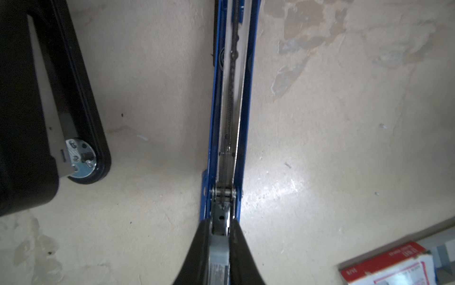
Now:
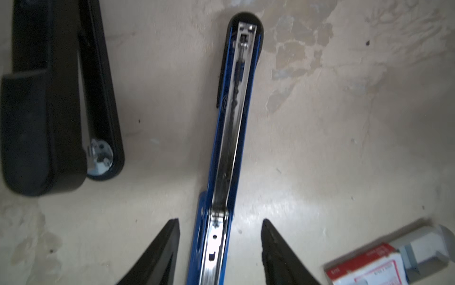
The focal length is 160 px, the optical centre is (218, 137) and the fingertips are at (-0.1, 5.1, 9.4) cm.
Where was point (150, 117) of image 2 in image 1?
[134, 109]
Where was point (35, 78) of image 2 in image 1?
out of view
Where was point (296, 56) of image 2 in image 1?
[311, 20]
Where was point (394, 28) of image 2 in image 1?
out of view
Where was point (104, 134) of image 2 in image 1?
[84, 132]
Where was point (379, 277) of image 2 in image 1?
[404, 279]
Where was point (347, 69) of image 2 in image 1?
[380, 33]
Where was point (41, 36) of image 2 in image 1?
out of view
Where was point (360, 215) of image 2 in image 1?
[385, 212]
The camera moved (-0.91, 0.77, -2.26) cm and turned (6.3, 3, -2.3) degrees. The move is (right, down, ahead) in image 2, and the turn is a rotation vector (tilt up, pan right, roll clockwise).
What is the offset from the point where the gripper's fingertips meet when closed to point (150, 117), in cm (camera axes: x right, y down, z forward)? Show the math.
Match in image 1: (134, 109)
Lens distortion: small
Without the rotation = (134, 109) rotated by (-6.3, -3, 2.3) degrees = (125, 123)
Disparity in x = 125 − 150 = -25 px
Pixels from centre = 125 − 218 = -93 px
Depth = (focal length × move right − pixels from centre × move ahead) ÷ disparity = (160 × (-0.91) − (-93) × (-2.26)) ÷ (-25) = (-145.6 − 210.18) ÷ (-25) = -355.78 ÷ (-25) = 14.2 cm
Right of the camera = (x − centre x) × depth ÷ focal length = (150 − 218) × 14.2 ÷ 160 = -6.0 cm
Down from the camera = (y − centre y) × depth ÷ focal length = (117 − 137) × 14.2 ÷ 160 = -1.8 cm
Offset = (right, down, depth) − fingertips = (-6.0, -1.8, 14.2) − (-0.1, 5.1, 9.4) = (-5.9, -6.9, 4.8) cm
Between the fingers? no
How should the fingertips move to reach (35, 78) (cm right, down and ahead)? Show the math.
Match in image 1: out of view, so can't triangulate
Depth by eye ≈ 8.7 cm
Right of the camera ≈ -10.1 cm
Down from the camera ≈ -3.0 cm
Offset = (right, down, depth) − fingertips = (-10.1, -3.0, 8.7) − (-0.1, 5.1, 9.4) = (-10.0, -8.1, -0.7) cm
Between the fingers? no
